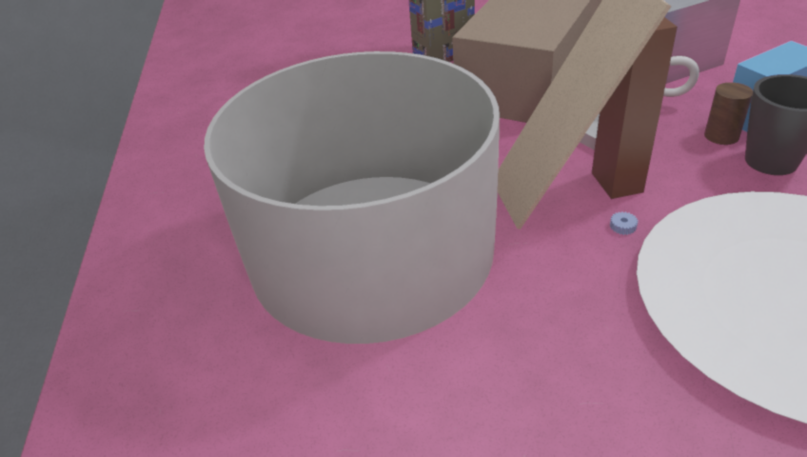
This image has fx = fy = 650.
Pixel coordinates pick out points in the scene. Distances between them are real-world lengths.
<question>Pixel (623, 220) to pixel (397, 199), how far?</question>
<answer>~0.28 m.</answer>
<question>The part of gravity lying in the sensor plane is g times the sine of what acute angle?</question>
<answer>~50 degrees.</answer>
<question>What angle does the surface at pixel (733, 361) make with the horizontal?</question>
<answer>~8 degrees.</answer>
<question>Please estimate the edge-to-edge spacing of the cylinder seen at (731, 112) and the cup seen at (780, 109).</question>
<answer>~0.01 m.</answer>
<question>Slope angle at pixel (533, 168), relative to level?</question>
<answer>~60 degrees.</answer>
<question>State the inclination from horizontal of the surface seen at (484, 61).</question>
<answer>~90 degrees.</answer>
